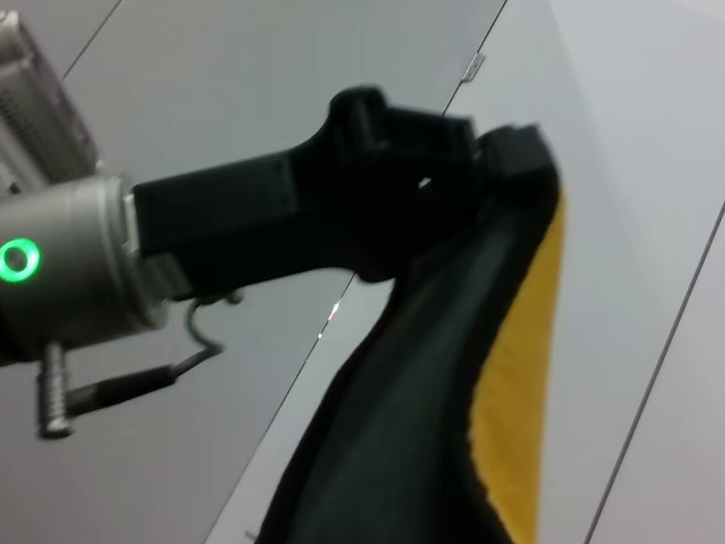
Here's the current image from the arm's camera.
Q: Looking at this photo, what's the depth of point [383, 1] in cm? Digits only.
A: 89.7
Q: how far is point [95, 294] from point [383, 1] in real life
Give it in cm. Digits only.
A: 69.9
Q: Estimate depth: point [499, 138]. Give it in cm. Digits only.
A: 30.7
Q: At what distance from the camera does point [95, 294] appear in cm? Digits only.
A: 28.0
Q: What is the true 3D distance from point [568, 479] to point [41, 201] in cm? Digits only.
A: 61.8
Q: What's the z-distance of point [170, 111] from the camera in cm? Digits only.
A: 73.8
